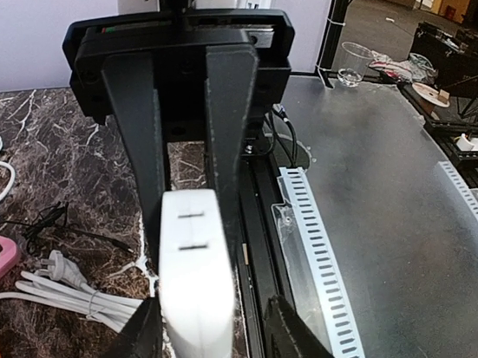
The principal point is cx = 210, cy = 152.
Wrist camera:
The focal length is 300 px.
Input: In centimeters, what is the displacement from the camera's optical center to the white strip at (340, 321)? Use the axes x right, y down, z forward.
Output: 14.7, 19.0, 27.7
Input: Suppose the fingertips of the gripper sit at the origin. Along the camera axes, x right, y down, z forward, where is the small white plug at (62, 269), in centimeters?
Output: -16.2, 7.1, 18.6
